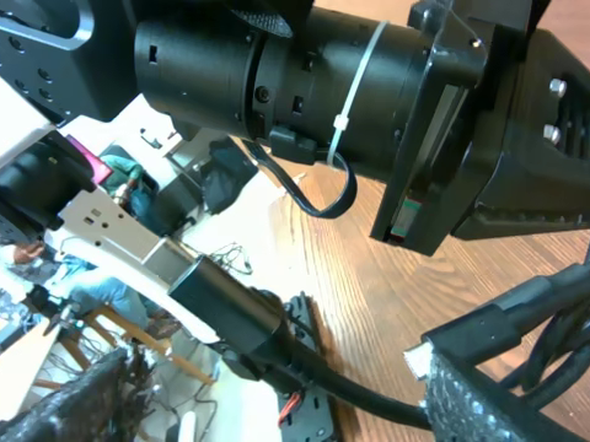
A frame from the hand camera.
What distance separates the spot at pixel x=494, y=151 from the camera? [cm] Tell me briefly.
=> Roughly 11.1 centimetres.
I'd like the distance from the camera to the spot at pixel x=459, y=47. [cm] Tell me briefly.
=> The camera is 9.2 centimetres from the spot at pixel x=459, y=47.
At what distance from the camera does the spot at pixel x=401, y=174 appear? [cm] Tell me briefly.
=> Looks like 12.9 centimetres.
Give me the direct distance from the spot at pixel x=111, y=268 to the spot at pixel x=111, y=146. [cm] Tell me briefly.
=> Looks like 355.7 centimetres.
Estimate how far the spot at pixel x=450, y=90 lies from the spot at pixel x=49, y=311 in the physical scene. [cm] Tell me briefly.
=> Somewhere around 162.9 centimetres.
How far does the spot at pixel x=111, y=146 lie from the point of view of this shot? [cm] Tell me briefly.
=> 354.2 centimetres or so.
